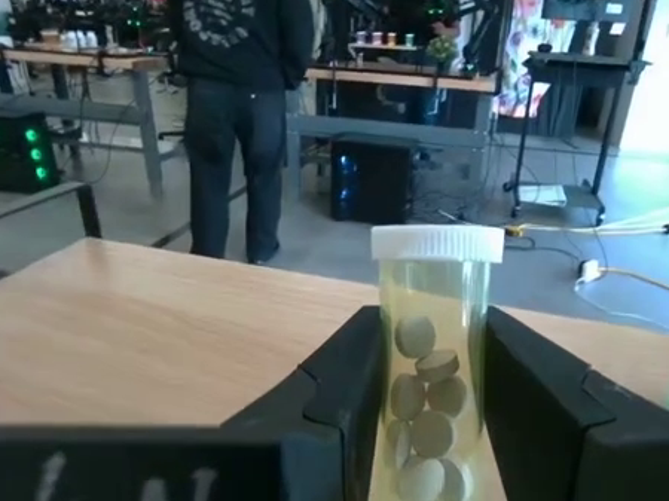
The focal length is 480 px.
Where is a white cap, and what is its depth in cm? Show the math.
Location: (418, 243)
Opposite edges: (372, 241), (502, 244)
Span in pixels = sqrt((502 - 372)^2 + (244 - 241)^2) = 130 px
True span: about 2.8 cm
Distance = focal length * true span / span in pixels = 480 * 2.8 / 130 = 10.3 cm
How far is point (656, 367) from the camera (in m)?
0.20
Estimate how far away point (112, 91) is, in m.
3.46
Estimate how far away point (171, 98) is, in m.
3.77
